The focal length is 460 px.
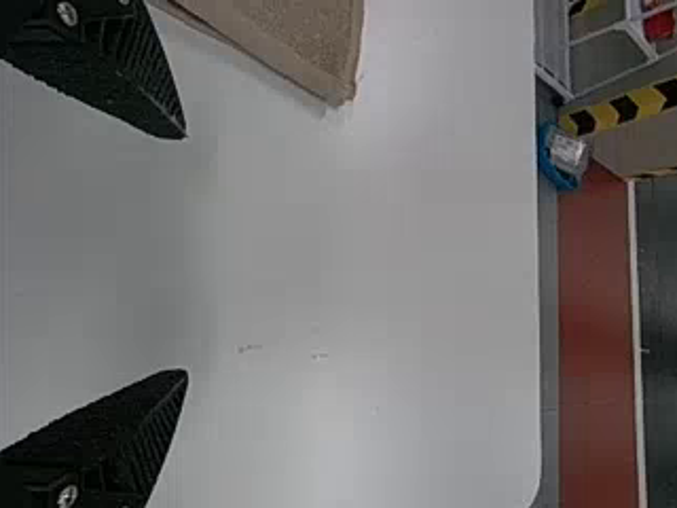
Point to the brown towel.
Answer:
[305, 37]

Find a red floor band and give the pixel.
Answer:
[595, 339]

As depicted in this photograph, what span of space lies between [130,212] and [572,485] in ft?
7.519

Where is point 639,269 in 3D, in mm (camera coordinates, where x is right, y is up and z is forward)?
(1849, -97, 2684)

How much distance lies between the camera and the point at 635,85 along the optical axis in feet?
6.420

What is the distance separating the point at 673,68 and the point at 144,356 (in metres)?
2.366

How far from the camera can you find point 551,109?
2.206 meters

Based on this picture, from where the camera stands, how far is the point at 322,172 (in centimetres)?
32.0

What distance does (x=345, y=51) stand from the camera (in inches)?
13.11

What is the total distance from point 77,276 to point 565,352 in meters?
2.202

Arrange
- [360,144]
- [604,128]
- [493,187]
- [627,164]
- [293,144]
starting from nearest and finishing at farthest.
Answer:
1. [293,144]
2. [360,144]
3. [493,187]
4. [604,128]
5. [627,164]

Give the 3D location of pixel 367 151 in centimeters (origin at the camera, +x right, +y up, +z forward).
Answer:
(2.2, 7.8, 34.8)

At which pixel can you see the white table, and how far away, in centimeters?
(369,276), 33.6 centimeters

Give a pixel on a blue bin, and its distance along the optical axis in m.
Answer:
(555, 159), 2.026 m

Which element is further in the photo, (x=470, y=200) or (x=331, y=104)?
(x=470, y=200)

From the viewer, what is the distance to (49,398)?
216 millimetres

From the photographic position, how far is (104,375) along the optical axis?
230mm

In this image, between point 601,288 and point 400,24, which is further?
point 601,288

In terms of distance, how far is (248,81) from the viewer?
0.964ft

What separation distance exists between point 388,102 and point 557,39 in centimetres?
227.6

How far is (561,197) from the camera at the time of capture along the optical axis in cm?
218.6
